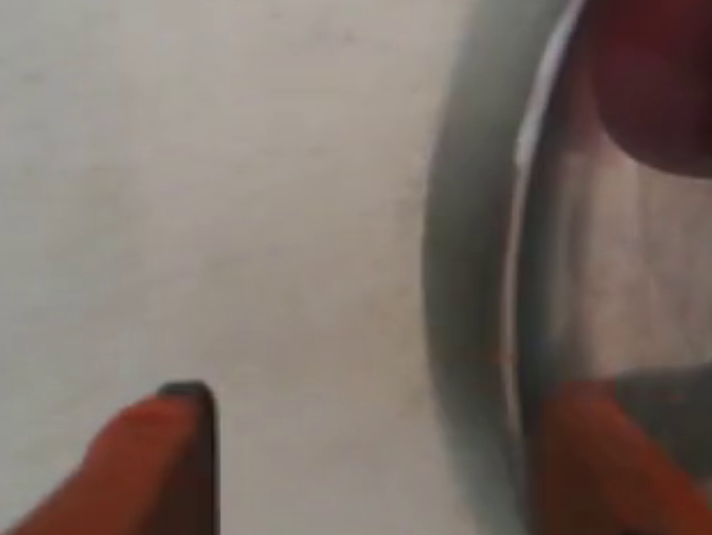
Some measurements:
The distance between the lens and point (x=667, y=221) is 22.0 centimetres.
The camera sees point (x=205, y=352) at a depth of 20.2 centimetres.
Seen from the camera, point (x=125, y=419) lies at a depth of 10.6 centimetres.
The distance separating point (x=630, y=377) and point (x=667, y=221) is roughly 3.1 centimetres.
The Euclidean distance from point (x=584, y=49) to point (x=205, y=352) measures 8.9 centimetres.
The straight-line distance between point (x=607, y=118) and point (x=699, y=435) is 6.8 centimetres.
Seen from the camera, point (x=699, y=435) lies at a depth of 23.1 centimetres.
